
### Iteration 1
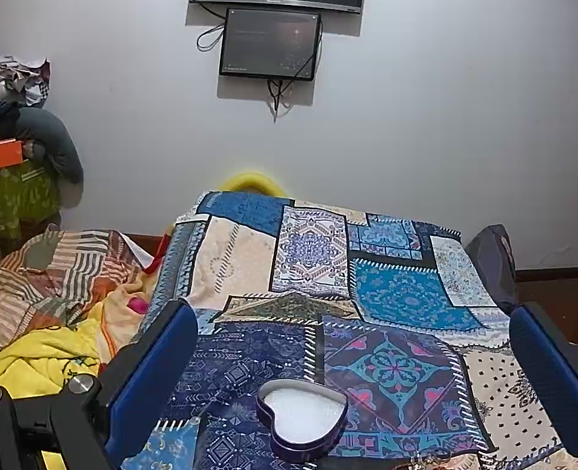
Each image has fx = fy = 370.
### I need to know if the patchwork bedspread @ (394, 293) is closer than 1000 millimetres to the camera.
yep


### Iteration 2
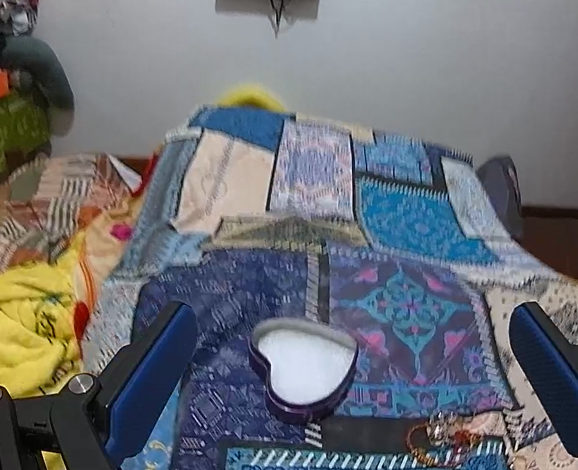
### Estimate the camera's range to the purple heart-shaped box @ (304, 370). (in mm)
317

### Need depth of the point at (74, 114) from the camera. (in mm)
1499

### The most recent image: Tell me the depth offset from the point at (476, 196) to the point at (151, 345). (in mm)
-712

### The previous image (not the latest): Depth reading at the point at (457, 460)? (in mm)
326


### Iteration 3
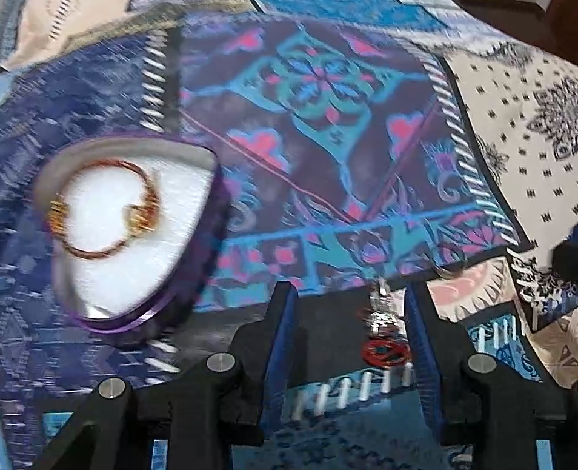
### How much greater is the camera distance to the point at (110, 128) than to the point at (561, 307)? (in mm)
40


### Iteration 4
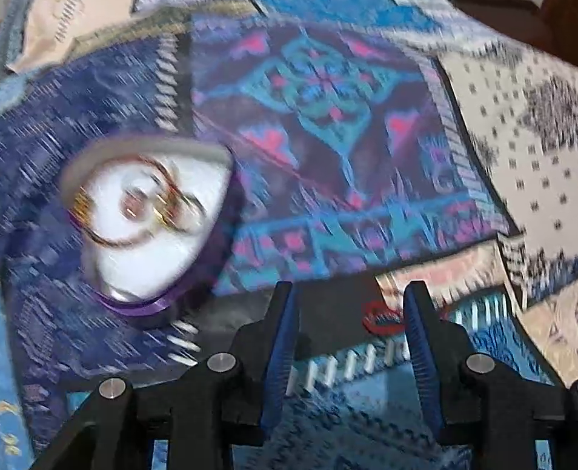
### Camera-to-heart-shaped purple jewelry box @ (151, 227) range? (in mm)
176

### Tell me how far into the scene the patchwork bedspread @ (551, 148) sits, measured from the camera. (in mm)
229

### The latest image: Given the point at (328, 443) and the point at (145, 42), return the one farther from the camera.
point at (145, 42)

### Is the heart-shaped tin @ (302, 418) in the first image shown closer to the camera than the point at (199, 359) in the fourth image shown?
nope

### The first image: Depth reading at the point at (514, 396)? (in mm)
401

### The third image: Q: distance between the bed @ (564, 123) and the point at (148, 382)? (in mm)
317

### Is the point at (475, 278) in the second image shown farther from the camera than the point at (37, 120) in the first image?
nope

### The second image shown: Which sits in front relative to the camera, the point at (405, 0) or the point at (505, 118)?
point at (405, 0)

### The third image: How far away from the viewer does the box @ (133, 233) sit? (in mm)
159

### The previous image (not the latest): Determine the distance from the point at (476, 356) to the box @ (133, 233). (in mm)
144

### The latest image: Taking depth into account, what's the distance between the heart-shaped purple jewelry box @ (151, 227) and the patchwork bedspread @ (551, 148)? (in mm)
280

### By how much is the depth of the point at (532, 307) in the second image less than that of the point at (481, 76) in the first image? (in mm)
1361

